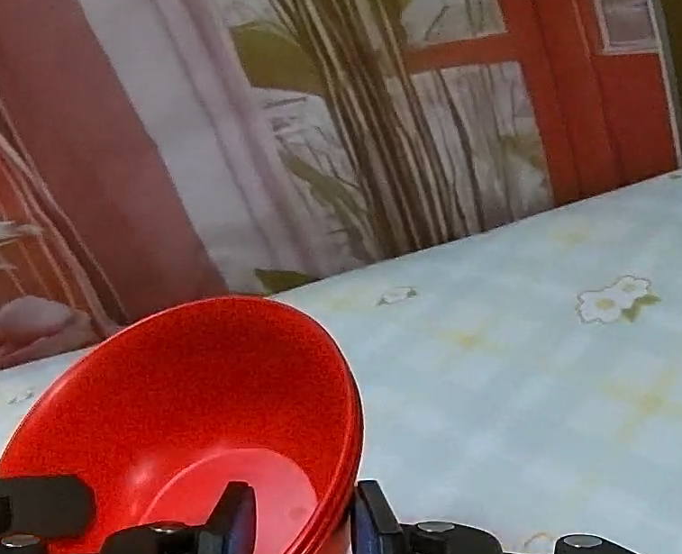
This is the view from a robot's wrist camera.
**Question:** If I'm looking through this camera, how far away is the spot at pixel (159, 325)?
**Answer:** 19.8 centimeters

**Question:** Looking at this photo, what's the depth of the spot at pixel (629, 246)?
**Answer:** 38.1 centimeters

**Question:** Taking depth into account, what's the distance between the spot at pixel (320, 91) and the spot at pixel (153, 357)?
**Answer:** 32.7 centimeters

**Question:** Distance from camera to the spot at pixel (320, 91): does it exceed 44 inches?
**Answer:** no

